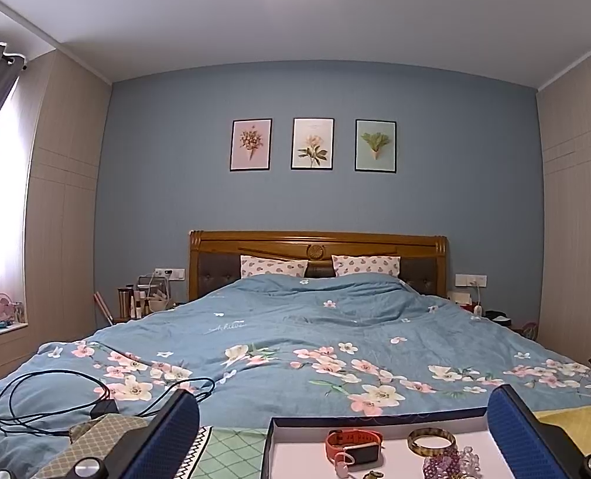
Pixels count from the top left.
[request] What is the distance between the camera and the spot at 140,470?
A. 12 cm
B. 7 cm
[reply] B. 7 cm
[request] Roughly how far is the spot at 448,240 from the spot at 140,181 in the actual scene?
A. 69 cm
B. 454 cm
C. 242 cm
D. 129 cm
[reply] C. 242 cm
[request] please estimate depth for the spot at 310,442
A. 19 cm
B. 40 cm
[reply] B. 40 cm
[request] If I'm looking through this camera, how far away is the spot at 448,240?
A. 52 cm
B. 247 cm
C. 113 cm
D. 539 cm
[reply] B. 247 cm
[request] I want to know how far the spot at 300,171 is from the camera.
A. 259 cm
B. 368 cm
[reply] A. 259 cm
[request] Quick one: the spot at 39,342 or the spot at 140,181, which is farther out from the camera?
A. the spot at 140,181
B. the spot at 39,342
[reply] A. the spot at 140,181
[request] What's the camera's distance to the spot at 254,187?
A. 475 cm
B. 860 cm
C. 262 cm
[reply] C. 262 cm
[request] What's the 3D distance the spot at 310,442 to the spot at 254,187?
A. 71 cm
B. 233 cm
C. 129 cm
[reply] B. 233 cm
